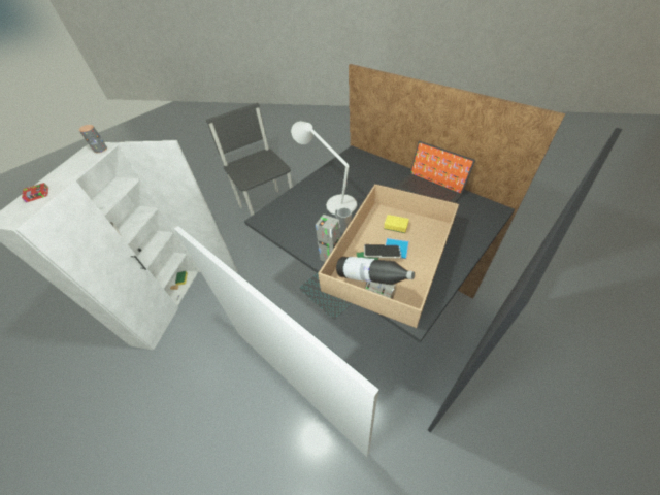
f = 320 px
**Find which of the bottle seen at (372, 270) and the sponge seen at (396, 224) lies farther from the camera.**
The sponge

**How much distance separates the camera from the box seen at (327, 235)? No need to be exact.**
Around 1.3 m

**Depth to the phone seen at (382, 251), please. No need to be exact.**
Around 1.4 m

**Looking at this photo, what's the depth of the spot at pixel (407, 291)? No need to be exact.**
Around 1.3 m

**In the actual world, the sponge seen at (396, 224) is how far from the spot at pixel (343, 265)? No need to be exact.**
Around 0.4 m

